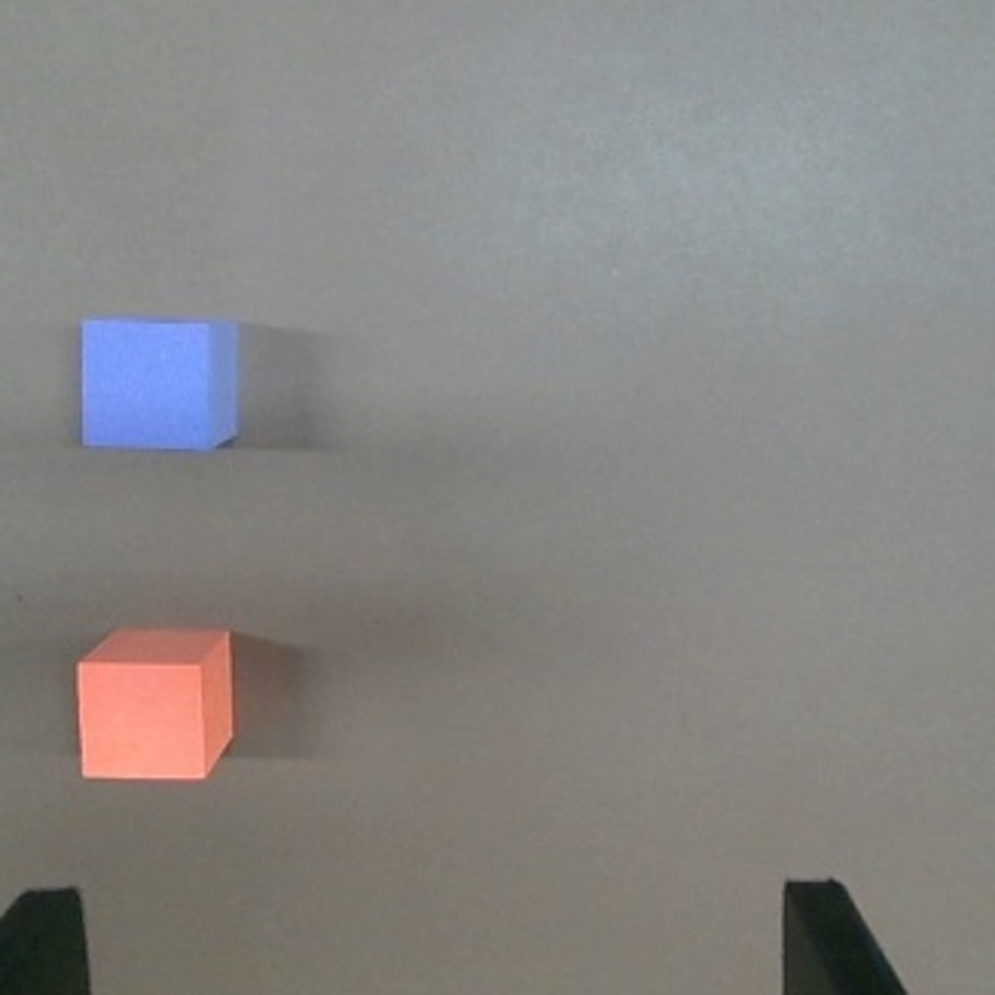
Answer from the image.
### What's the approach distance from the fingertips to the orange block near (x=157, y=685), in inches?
16.1in ahead.

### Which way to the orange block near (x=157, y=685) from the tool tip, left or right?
It's left for the orange block near (x=157, y=685).

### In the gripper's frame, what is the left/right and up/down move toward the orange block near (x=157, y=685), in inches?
You'd move 6.3in left and 3.6in down.

